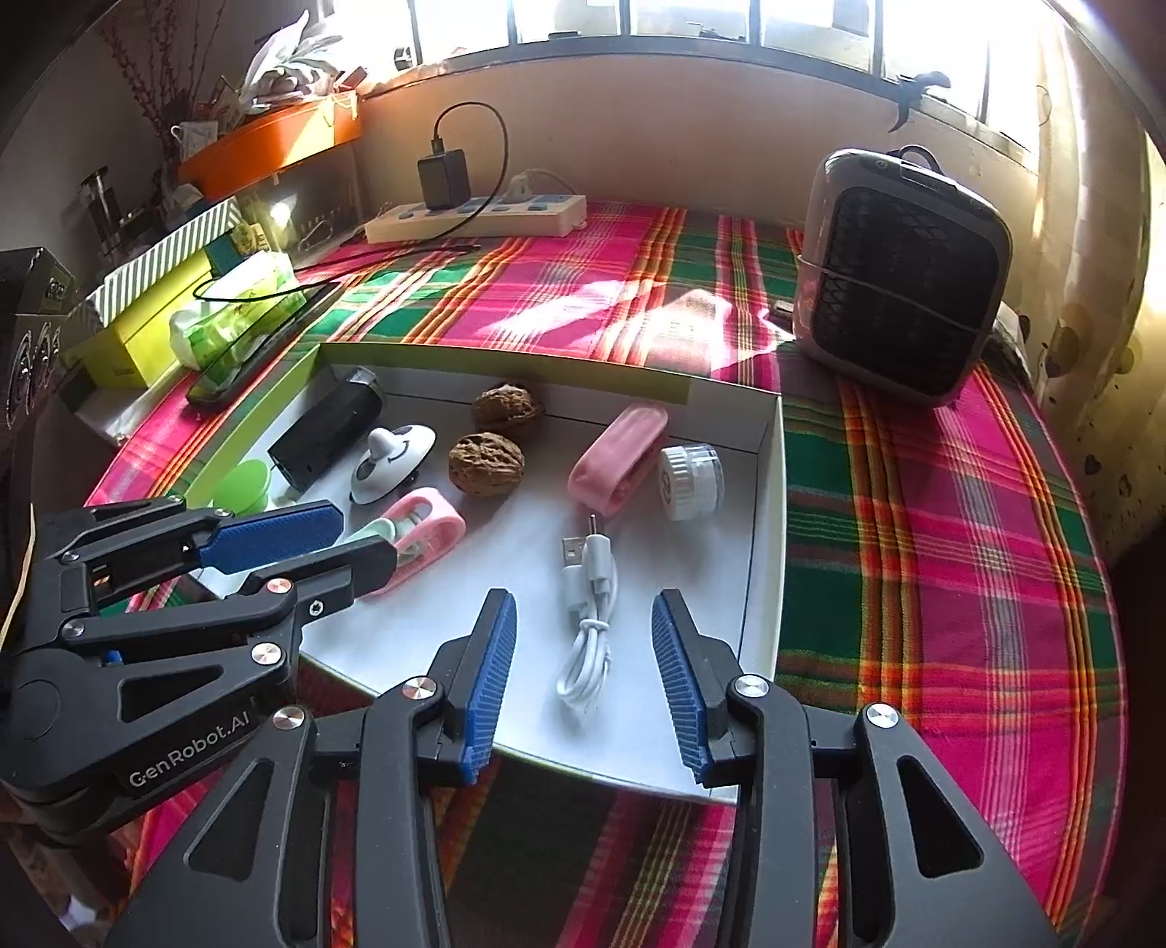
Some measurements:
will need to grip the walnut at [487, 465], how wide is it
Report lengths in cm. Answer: 2.9 cm
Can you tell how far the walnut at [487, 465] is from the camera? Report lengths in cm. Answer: 16.4 cm
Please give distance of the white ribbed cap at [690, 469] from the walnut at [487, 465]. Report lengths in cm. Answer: 7.3 cm
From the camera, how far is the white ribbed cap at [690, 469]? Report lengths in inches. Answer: 6.0 in
